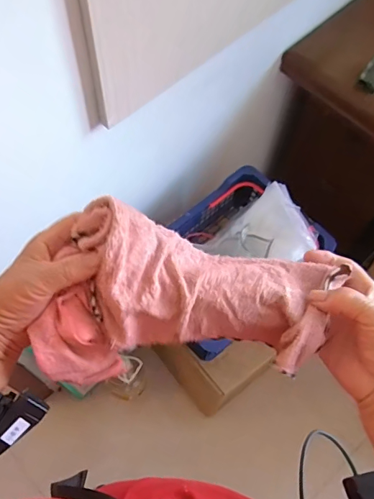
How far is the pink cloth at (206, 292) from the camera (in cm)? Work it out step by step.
Opposite edges: (61, 255), (325, 334)
Physical size: about 23.8 cm
Size in pixels = sqrt((325 - 61)^2 + (334 - 255)^2) = 276 px
Focal length: about 440 px
Distance from the camera = focal length * physical size / size in pixels = 440 * 23.8 / 276 = 37.9 cm
